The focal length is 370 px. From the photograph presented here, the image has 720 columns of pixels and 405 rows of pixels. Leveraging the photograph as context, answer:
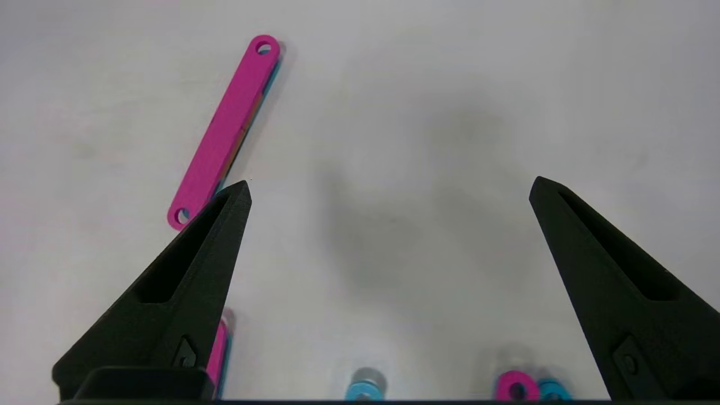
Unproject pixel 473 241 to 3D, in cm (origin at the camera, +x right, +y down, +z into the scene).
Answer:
(6.3, 1.9, 20.7)

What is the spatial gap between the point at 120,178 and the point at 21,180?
7.1cm

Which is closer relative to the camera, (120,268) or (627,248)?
(627,248)

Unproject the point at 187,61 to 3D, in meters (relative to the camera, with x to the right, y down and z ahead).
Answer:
(-0.119, -0.098, 0.245)

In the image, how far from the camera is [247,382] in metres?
0.206

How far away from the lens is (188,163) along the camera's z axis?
0.232 m

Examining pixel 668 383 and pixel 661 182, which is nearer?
pixel 668 383

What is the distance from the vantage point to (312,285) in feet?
0.694

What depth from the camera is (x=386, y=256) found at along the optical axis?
21.0 cm

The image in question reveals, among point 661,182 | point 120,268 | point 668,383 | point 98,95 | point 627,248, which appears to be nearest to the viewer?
point 668,383

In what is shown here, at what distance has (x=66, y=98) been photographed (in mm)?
249

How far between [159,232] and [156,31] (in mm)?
140

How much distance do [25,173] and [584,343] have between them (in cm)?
35.9

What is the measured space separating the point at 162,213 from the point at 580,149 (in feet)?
0.833

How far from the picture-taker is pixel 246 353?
0.209m

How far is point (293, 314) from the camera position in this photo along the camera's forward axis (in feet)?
0.689

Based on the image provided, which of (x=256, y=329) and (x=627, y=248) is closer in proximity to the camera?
(x=627, y=248)

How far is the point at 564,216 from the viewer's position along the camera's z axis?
0.102 metres

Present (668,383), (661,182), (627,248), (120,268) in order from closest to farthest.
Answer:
(668,383) → (627,248) → (661,182) → (120,268)

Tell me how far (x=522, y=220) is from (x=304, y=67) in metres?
0.164

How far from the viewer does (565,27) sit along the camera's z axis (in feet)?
0.728

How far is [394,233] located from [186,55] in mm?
184

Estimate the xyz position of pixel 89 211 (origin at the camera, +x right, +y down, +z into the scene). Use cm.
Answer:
(-17.6, 0.2, 23.3)
